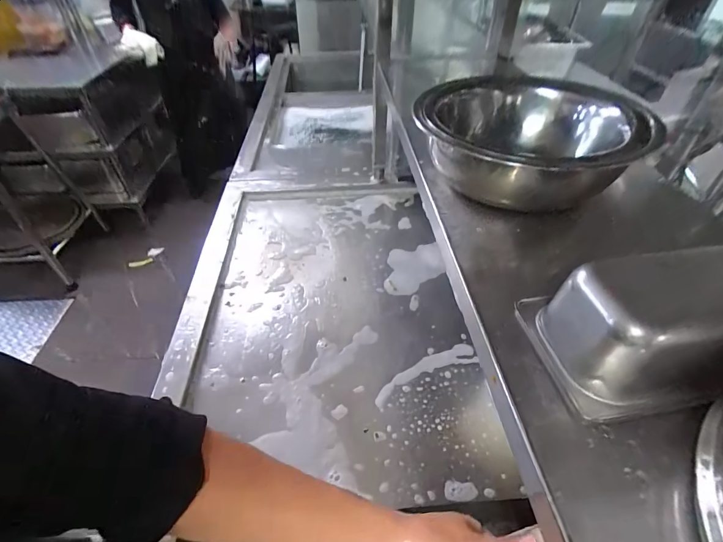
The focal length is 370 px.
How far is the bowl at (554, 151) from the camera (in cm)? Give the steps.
Edges: (417, 126), (665, 126)
Physical size ≈ 29.4 cm
Size in pixels = 665 - 417 = 248 px
Depth = focal length * physical size / size in pixels = 370 * 29.4 / 248 = 43.9 cm
